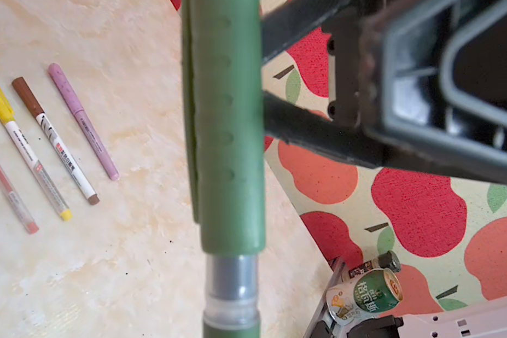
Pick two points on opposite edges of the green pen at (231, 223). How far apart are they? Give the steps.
Actual size ≈ 1.2 cm
Opposite edges: (199, 224), (264, 222)
Size in the image = √((264 − 199)² + (224 − 222)²) = 65 px
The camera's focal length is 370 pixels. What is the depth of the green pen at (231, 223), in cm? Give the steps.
Depth = focal length × actual size / size in the image = 370 × 1.2 / 65 = 6.8 cm
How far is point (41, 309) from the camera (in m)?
0.303
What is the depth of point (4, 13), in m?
0.405
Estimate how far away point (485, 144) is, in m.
0.069
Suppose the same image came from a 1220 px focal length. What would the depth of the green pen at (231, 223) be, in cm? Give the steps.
Depth = focal length × actual size / size in the image = 1220 × 1.2 / 65 = 22.5 cm
